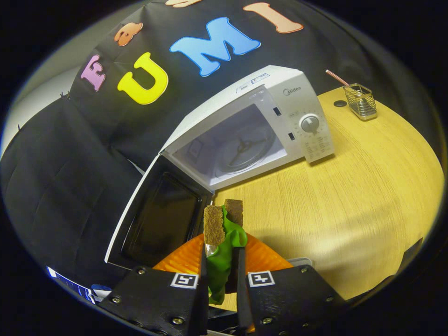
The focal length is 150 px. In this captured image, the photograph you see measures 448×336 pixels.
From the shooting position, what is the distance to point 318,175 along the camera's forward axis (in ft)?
1.042

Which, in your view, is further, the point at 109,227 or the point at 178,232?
the point at 109,227

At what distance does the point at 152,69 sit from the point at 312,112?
31.03 inches

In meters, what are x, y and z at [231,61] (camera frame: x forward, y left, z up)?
(0.535, -0.036, 0.559)

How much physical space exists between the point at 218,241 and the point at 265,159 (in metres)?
0.346

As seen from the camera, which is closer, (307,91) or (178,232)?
(307,91)

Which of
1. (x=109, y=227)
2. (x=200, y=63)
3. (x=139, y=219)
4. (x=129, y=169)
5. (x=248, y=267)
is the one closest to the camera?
(x=248, y=267)

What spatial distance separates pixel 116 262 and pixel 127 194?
35.57 inches

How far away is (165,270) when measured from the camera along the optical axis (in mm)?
69

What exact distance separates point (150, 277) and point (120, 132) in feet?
3.629

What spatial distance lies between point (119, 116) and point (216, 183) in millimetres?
853

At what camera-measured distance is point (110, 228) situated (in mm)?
695

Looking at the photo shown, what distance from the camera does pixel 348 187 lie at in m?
0.250

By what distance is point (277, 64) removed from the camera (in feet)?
1.655

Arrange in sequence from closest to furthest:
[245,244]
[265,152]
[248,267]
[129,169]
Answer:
[248,267] < [245,244] < [265,152] < [129,169]

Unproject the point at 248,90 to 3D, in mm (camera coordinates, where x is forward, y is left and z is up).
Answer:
(262, -47, 175)

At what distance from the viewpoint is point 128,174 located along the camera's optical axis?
98.7cm

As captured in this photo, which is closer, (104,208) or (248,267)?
(248,267)

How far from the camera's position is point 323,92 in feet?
1.755

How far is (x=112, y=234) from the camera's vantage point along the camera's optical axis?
26.88 inches

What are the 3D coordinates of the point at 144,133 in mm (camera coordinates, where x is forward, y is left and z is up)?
(856, 499, 258)

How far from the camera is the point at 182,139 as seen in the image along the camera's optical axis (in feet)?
1.157

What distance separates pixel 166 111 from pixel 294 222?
82.5cm
